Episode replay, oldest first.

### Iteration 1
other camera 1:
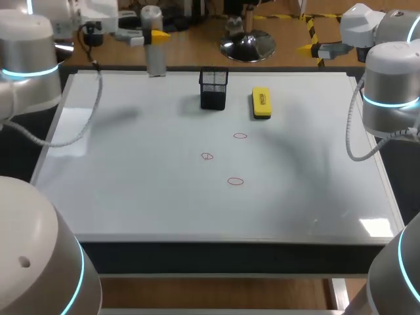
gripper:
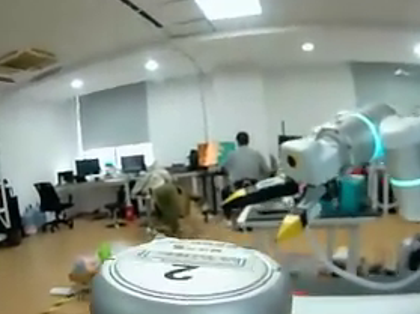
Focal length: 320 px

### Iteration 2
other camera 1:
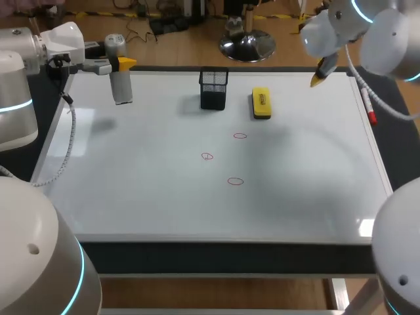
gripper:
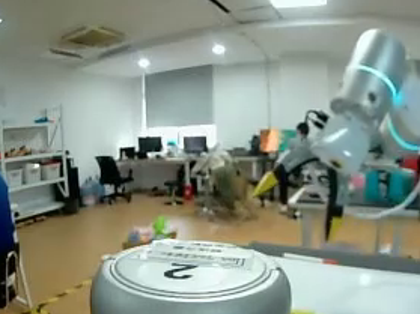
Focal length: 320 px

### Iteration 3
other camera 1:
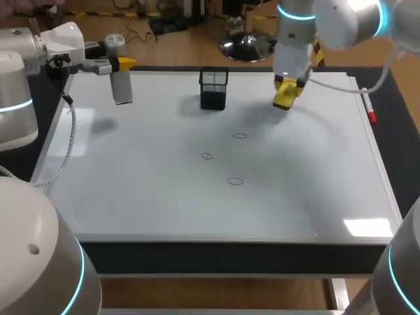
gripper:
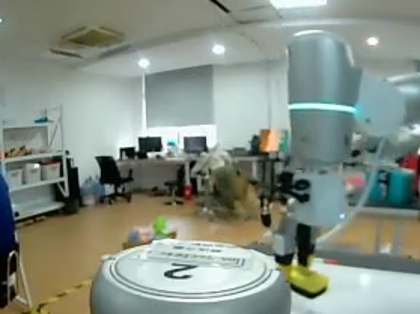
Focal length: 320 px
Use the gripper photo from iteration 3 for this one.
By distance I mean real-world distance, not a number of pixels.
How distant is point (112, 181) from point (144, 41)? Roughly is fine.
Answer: 97 in
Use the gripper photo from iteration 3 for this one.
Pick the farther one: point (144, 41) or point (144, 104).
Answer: point (144, 104)
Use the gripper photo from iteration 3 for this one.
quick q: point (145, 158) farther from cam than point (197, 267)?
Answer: Yes
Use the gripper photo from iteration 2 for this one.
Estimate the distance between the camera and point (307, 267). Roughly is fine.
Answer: Roughly 27 in.
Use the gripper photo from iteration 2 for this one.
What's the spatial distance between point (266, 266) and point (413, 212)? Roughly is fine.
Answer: Approximately 64 in.
